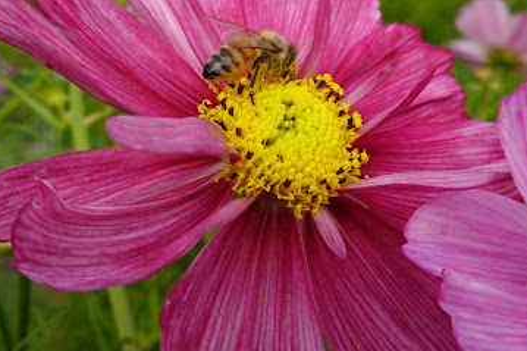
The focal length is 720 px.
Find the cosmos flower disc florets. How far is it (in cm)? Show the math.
Location: (288, 138)
Opposite edges: (206, 102), (360, 175)
Size in the image = √((360 - 206)² + (175 - 102)²) = 170 px
Actual size ≈ 1.9 cm
Distance from the camera = focal length · actual size / size in the image = 720 · 1.9 / 170 = 8.0 cm
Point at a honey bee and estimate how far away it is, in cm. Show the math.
Location: (248, 55)
Opposite edges: (206, 62), (295, 47)
Size in the image = √((295 - 206)² + (62 - 47)²) = 90 px
Actual size ≈ 1.1 cm
Distance from the camera = focal length · actual size / size in the image = 720 · 1.1 / 90 = 8.8 cm
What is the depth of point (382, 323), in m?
0.072
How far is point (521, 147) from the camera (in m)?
0.062
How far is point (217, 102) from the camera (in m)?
0.088
